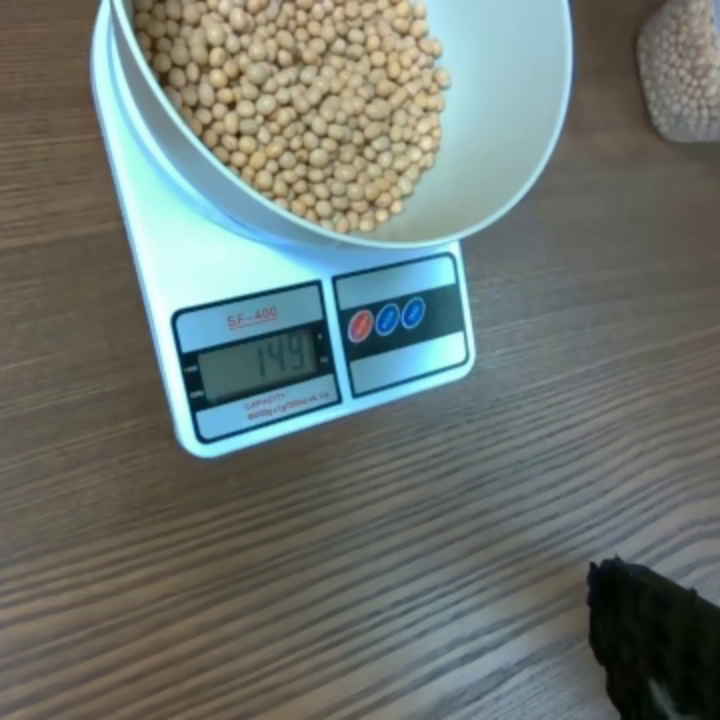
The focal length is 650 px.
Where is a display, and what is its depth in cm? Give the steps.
Location: (253, 367)
Endpoints: (202, 380), (314, 350)
Span in the image = √((314 − 202)² + (380 − 350)²) = 116 px
True span ≈ 5.0 cm
Distance from the camera = focal length × true span ÷ span in the image = 650 × 5.0 ÷ 116 = 28.0 cm
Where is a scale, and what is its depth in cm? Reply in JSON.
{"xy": [307, 333], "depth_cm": 27.9}
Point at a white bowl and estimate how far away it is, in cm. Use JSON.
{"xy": [507, 37], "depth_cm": 25.6}
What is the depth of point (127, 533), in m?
0.264
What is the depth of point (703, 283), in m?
0.414
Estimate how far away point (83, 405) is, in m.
0.260
